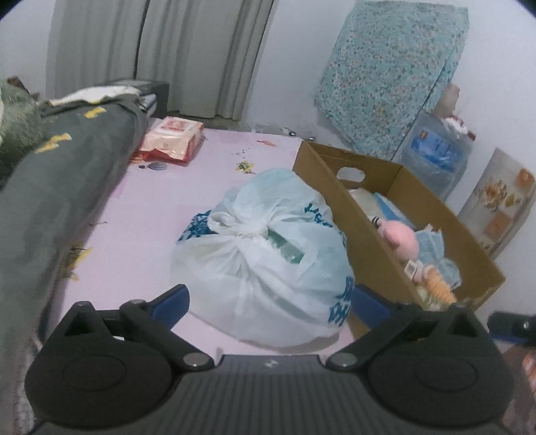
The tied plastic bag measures 18.8 centimetres across.
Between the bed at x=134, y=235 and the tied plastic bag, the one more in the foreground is the tied plastic bag.
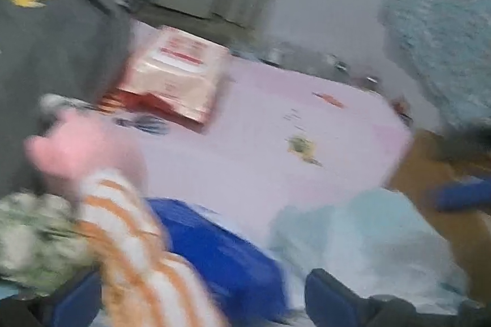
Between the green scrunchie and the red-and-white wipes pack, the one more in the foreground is the green scrunchie.
